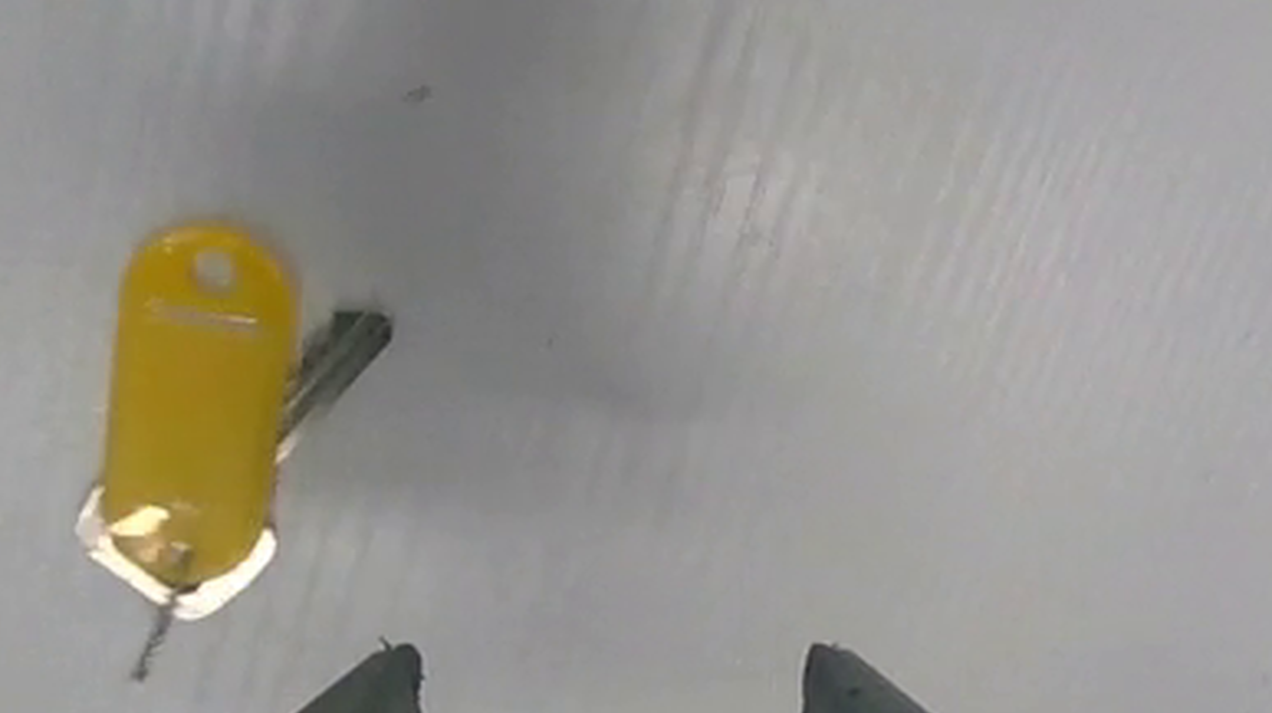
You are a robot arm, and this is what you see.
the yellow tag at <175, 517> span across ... 2 cm
